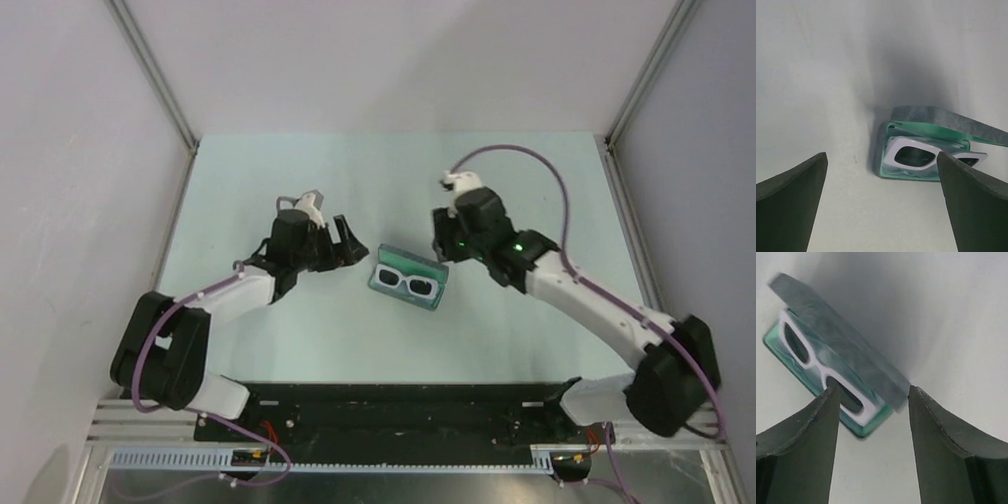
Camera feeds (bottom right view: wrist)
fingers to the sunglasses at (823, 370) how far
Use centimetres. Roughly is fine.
Approx. 14 cm.
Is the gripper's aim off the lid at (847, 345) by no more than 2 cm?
No.
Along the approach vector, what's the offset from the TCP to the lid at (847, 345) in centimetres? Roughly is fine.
Approx. 8 cm.
